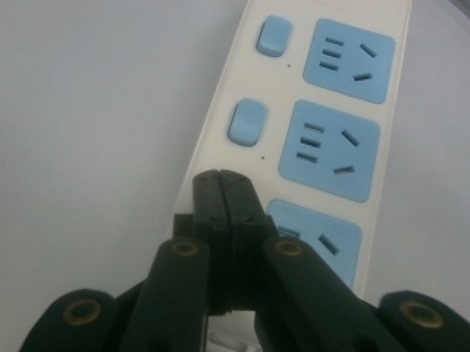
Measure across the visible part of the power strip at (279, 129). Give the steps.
Actual span ≈ 7.1 cm
Edge pixels: (207, 117), (388, 148)
Span in the image = √((388 − 207)² + (148 − 117)²) = 184 px
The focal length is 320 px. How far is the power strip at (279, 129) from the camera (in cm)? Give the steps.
Distance from the camera = focal length × actual span / span in the image = 320 × 7.1 / 184 = 12.3 cm
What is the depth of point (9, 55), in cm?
16.2
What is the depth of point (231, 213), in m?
0.079
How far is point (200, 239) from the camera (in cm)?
7.7
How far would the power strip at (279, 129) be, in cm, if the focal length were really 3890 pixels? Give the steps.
Distance from the camera = focal length × actual span / span in the image = 3890 × 7.1 / 184 = 150.1 cm
